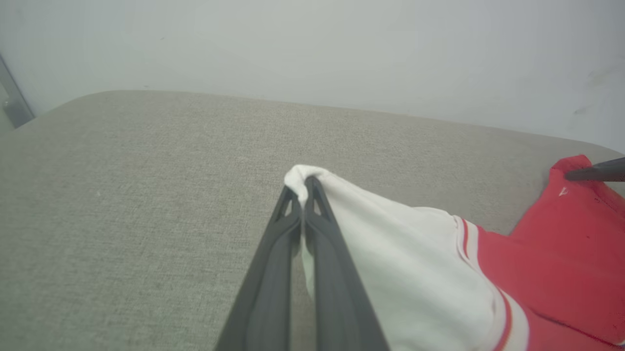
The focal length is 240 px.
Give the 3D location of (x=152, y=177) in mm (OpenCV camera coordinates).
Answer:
(-149, 9, 219)

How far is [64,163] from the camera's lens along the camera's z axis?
22.4 centimetres

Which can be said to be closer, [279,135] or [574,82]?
[279,135]

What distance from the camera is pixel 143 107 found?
0.335m

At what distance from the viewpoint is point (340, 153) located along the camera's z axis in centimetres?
28.6

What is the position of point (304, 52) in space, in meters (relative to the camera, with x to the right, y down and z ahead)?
(-0.016, -0.251, 0.516)

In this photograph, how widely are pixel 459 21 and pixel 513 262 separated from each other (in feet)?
1.637

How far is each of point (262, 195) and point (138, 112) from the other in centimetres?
24.1

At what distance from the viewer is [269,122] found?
1.103 feet

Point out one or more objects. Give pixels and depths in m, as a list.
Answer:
- pale wall (313,49): 0.512 m

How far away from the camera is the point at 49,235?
164 mm

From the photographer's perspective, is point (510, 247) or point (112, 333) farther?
point (510, 247)

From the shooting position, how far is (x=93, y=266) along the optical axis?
15.3cm

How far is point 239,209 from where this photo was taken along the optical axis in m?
0.202

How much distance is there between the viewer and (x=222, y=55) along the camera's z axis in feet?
1.697

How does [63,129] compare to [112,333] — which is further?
[63,129]

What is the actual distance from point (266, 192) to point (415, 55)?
0.488 metres

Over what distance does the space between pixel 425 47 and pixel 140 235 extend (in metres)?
0.594
